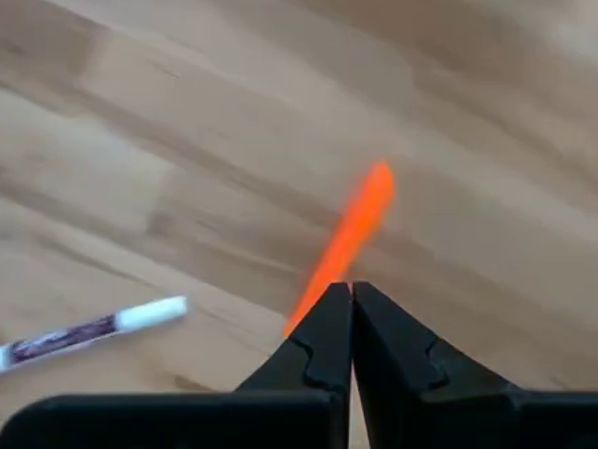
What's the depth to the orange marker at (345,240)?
Around 194 mm.

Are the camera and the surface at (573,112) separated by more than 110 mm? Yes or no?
Yes.

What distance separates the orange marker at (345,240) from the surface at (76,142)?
Around 127 mm.

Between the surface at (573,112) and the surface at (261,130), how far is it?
Around 145 mm.

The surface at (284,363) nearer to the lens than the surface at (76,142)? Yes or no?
Yes.

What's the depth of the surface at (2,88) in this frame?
Around 194 mm.

